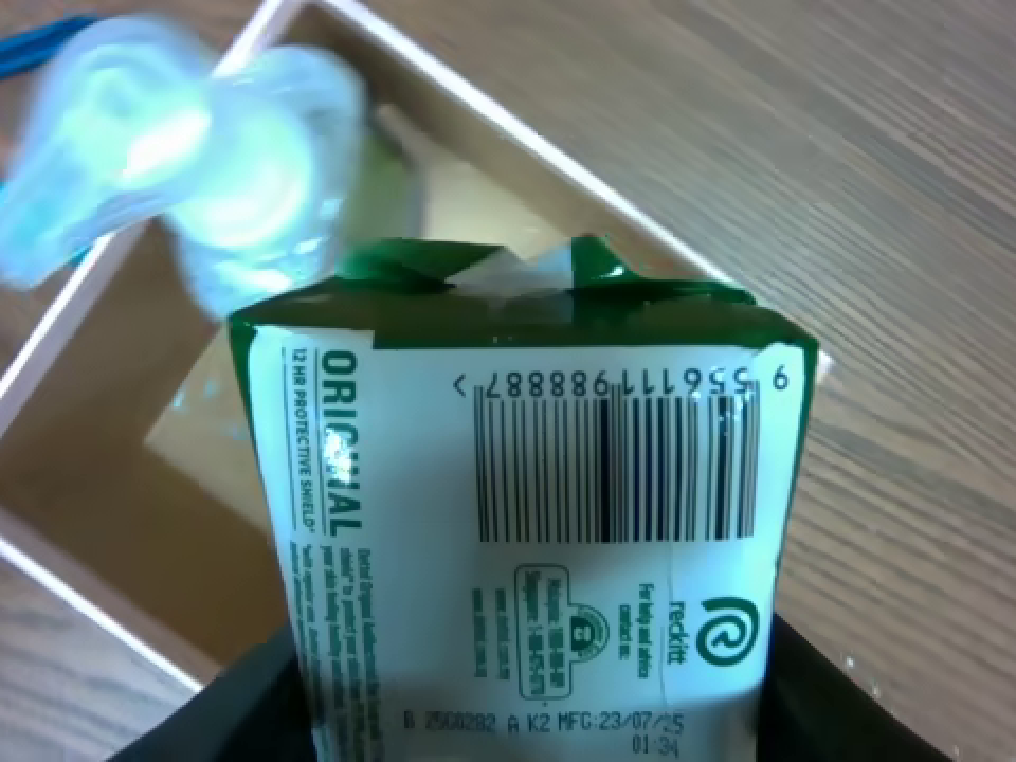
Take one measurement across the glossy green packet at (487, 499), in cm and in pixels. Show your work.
True size ≈ 5.0 cm
Endpoints: (265, 499), (790, 499)
Size in the image = 790 − 265 = 525 px
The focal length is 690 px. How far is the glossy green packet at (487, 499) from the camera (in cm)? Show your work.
Distance from the camera = focal length × true size ÷ size in the image = 690 × 5.0 ÷ 525 = 6.6 cm
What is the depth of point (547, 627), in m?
0.066
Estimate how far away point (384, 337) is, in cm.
6.1
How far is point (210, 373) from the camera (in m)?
0.296
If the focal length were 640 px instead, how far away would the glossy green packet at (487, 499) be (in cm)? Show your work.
Distance from the camera = focal length × true size ÷ size in the image = 640 × 5.0 ÷ 525 = 6.1 cm
